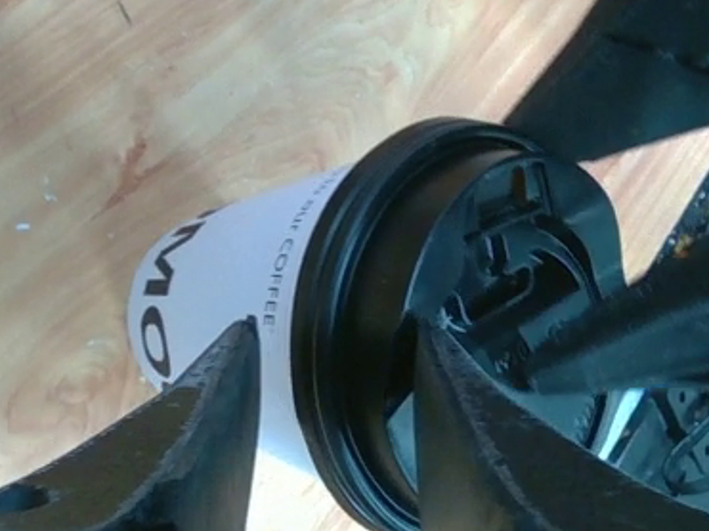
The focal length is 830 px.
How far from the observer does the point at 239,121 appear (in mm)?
266

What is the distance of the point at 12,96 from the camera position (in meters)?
0.22

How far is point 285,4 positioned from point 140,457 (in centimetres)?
22.1

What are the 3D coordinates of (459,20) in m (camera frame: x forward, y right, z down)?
(0.333, 0.042, -0.100)

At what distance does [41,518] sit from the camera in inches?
2.59

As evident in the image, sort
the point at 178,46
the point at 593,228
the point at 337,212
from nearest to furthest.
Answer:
the point at 337,212 < the point at 593,228 < the point at 178,46

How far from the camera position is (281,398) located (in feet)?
0.52

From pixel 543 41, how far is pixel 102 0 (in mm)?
209

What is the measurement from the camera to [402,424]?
0.494ft

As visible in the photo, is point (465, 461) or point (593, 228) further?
point (593, 228)

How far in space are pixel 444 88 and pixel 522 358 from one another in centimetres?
18.2

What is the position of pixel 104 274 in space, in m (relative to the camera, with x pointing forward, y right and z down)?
(0.237, -0.072, 0.002)

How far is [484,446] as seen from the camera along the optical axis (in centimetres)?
9.1

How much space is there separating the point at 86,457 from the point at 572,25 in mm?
350

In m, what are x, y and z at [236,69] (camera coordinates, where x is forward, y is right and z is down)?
(0.265, -0.038, -0.063)

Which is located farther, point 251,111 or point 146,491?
point 251,111

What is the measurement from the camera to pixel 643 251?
0.42 m

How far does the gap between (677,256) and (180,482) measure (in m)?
0.10

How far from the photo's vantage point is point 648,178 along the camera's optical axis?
0.42 m

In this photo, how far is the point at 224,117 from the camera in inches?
10.35

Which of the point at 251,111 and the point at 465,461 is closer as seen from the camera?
the point at 465,461

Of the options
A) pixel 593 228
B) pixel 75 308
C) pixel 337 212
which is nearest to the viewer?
pixel 337 212

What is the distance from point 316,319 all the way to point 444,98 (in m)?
0.20
